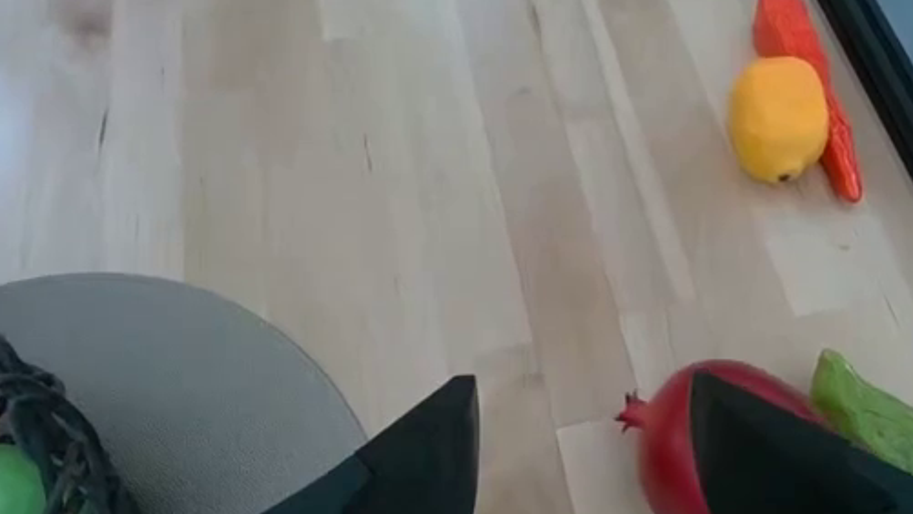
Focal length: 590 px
Input: Pushing the red chili at pixel [806, 53] from its right side in the image, would it travel toward the middle or the edge of the photo?
A. the edge
B. the middle
Output: B
Input: To centre the red chili at pixel [806, 53] in the photo, should the red chili at pixel [806, 53] be slid right or left, as seen from the camera?
A. right
B. left
Output: B
